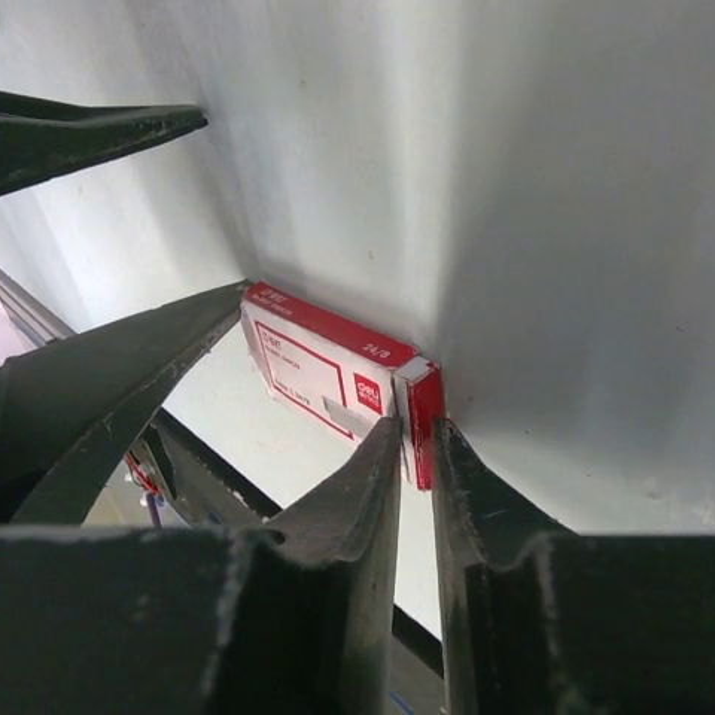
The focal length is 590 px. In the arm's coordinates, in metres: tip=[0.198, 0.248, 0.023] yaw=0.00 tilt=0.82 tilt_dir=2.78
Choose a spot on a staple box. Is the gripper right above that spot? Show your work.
Staple box: at (328, 370)
Going straight down, the gripper lands at: (416, 427)
Error right in the image ≈ -0.027 m
Error up in the image ≈ 0.008 m
Image right, in the arm's axes = (cos(yaw), sin(yaw)) = (cos(0.00), sin(0.00)) = (1.000, 0.000)
Image up, in the arm's axes = (-sin(yaw), cos(yaw)) = (0.000, 1.000)
Move = error right × image right + error up × image up = -0.027 × (1.000, 0.000) + 0.008 × (0.000, 1.000) = (-0.027, 0.008) m
Goal = tip + move = (0.198, 0.248) + (-0.027, 0.008) = (0.171, 0.256) m
Distance to move = √((-0.027)² + 0.008²) = 0.028 m
Lined up (within 0.02 m)? 0.028 ≥ 0.02, so no
